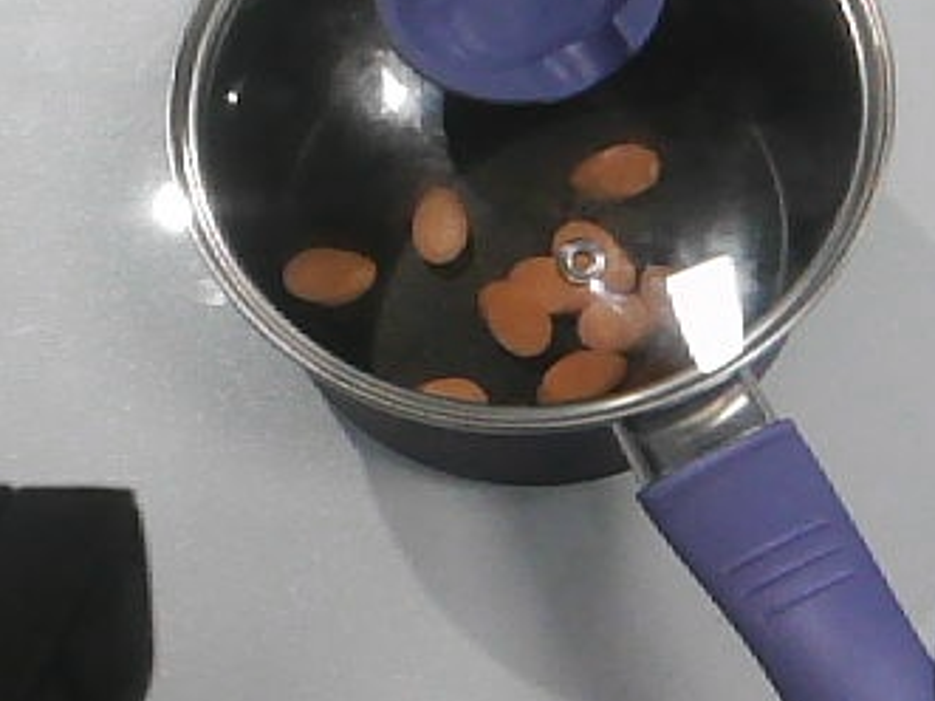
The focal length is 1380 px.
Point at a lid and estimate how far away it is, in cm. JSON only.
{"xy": [532, 72], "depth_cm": 27.9}
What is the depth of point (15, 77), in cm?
44.0
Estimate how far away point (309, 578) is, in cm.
37.5
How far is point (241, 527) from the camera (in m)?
0.381
